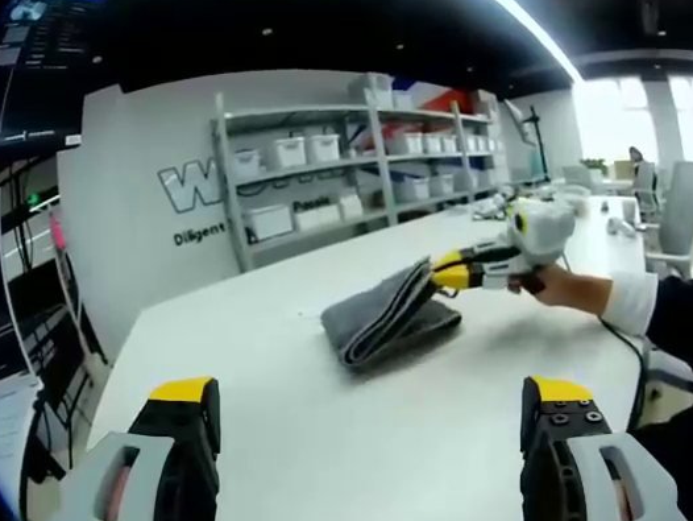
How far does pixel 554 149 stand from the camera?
4.44m

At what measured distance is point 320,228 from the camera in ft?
8.49

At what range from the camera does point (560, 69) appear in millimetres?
3013

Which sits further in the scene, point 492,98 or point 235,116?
point 492,98

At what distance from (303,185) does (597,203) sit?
2.70 m

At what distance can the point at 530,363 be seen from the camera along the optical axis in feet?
0.90

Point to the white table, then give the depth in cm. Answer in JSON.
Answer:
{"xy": [335, 443], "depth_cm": 24.3}

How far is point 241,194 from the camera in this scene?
2.62 metres

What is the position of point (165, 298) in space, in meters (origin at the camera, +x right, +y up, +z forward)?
(-1.755, -0.367, 2.277)

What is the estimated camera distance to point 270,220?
7.958 feet

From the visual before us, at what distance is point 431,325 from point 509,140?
5831 mm

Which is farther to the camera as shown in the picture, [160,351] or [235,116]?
[235,116]

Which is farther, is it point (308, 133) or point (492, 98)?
point (492, 98)

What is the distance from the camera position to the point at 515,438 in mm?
184

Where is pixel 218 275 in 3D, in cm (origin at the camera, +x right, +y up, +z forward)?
(-127.1, -14.3, 256.0)

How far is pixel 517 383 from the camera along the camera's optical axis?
0.25 metres

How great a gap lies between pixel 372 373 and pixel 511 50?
462.9 cm

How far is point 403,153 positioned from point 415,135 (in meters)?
0.29

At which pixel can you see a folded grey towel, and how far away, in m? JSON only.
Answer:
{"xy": [385, 315], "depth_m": 0.346}
